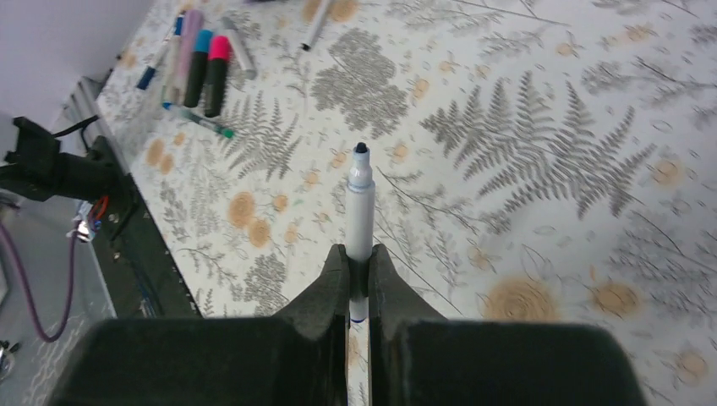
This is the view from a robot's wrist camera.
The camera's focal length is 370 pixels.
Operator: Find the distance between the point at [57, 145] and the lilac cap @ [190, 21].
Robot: roughly 25.0 centimeters
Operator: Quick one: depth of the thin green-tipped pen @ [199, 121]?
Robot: roughly 46.7 centimeters
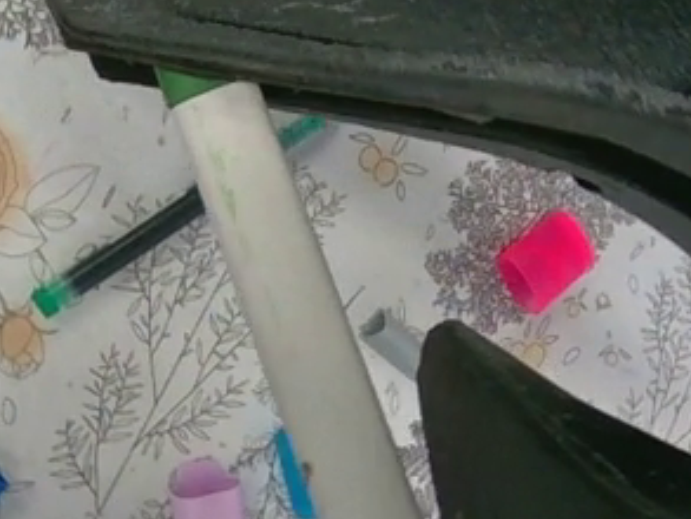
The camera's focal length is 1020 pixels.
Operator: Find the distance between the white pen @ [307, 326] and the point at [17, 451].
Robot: roughly 20.6 centimeters
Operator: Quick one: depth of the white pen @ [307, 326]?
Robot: roughly 13.6 centimeters
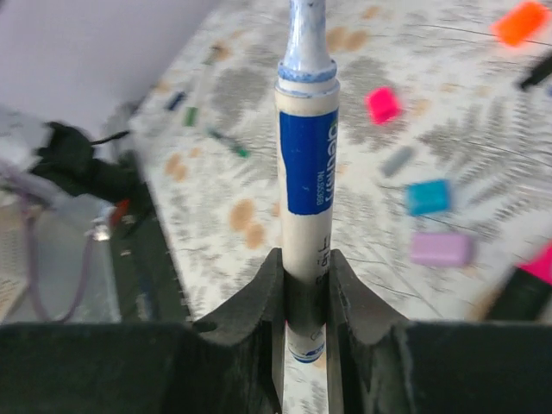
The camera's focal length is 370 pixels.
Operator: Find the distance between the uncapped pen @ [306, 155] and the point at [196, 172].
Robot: roughly 46.9 centimeters
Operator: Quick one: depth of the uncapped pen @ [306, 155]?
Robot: roughly 8.8 centimeters
